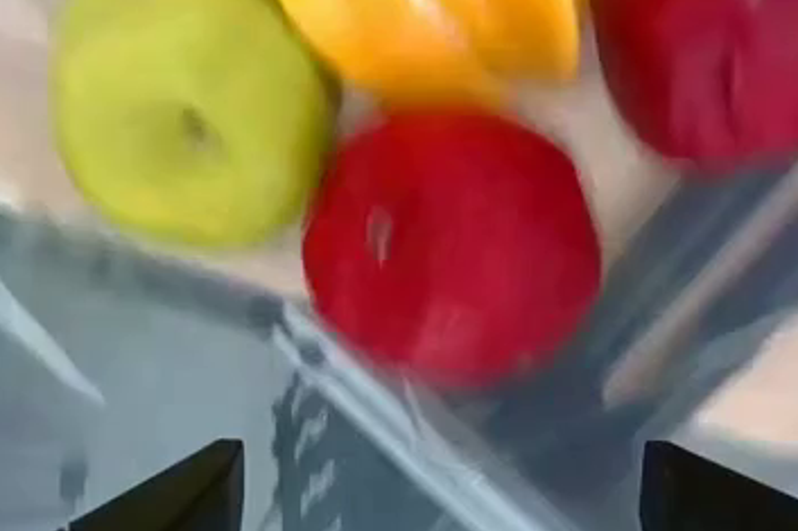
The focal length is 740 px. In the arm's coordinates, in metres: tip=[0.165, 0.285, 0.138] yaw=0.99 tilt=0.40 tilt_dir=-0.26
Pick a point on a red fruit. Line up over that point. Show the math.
Red fruit: pixel (453, 240)
Spot straight below the gripper: (385, 226)
Offset right in the image ≈ 0.013 m
Offset up in the image ≈ 0.000 m
Image right, in the arm's axes = (cos(yaw), sin(yaw)) = (cos(0.99), sin(0.99)) = (0.549, 0.836)
Image up, in the arm's axes = (-sin(yaw), cos(yaw)) = (-0.836, 0.549)
Move = offset right × image right + offset up × image up = 0.013 × (0.549, 0.836) + 0.000 × (-0.836, 0.549) = (0.007, 0.011) m
Goal = tip + move = (0.165, 0.285) + (0.007, 0.011) = (0.172, 0.296) m
Distance to move = √(0.007² + 0.011²) = 0.013 m
Lined up before the move (within 0.02 m)? 0.013 < 0.02, so yes
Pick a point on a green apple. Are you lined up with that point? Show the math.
Green apple: pixel (195, 80)
Spot straight below the gripper: (385, 226)
Offset right in the image ≈ -0.038 m
Offset up in the image ≈ 0.028 m
Image right, in the arm's axes = (cos(yaw), sin(yaw)) = (cos(0.99), sin(0.99)) = (0.549, 0.836)
Image up, in the arm's axes = (-sin(yaw), cos(yaw)) = (-0.836, 0.549)
Move = offset right × image right + offset up × image up = -0.038 × (0.549, 0.836) + 0.028 × (-0.836, 0.549) = (-0.044, -0.016) m
Goal = tip + move = (0.165, 0.285) + (-0.044, -0.016) = (0.121, 0.269) m
Distance to move = √((-0.044)² + (-0.016)²) = 0.047 m
Lined up (within 0.02 m)? 0.047 ≥ 0.02, so no
